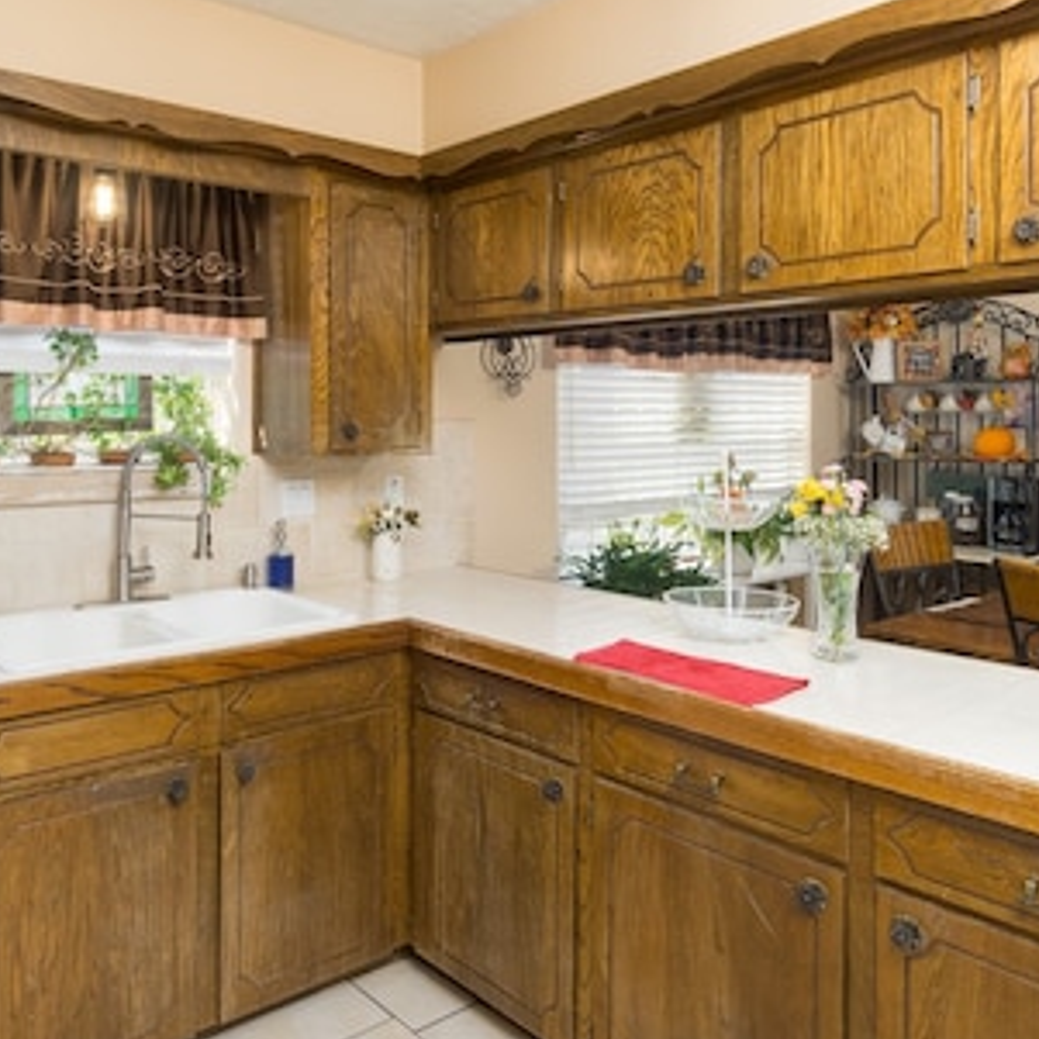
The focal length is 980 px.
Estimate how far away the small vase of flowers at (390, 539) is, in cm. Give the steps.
Edges: (401, 499), (370, 578)
Real size ≈ 27.5 cm
Apparent size = √((401 - 370)² + (578 - 499)²) = 85 px
Depth = focal length × real size / apparent size = 980 × 27.5 / 85 = 317.1 cm
